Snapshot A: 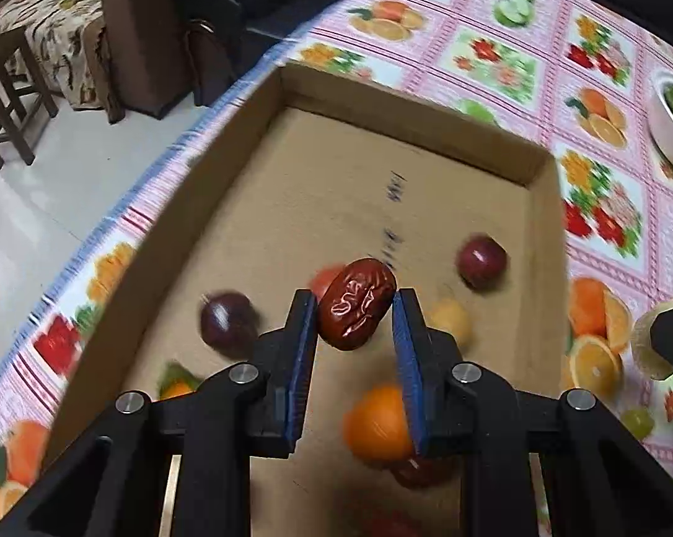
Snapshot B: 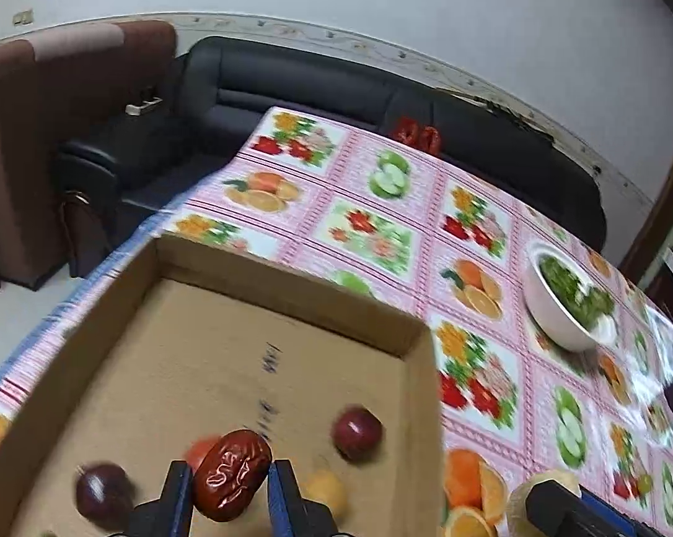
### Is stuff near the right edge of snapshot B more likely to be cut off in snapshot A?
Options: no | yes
yes

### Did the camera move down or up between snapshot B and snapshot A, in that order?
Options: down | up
down

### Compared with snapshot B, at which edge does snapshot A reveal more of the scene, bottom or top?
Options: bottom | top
bottom

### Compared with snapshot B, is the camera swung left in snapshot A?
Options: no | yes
yes

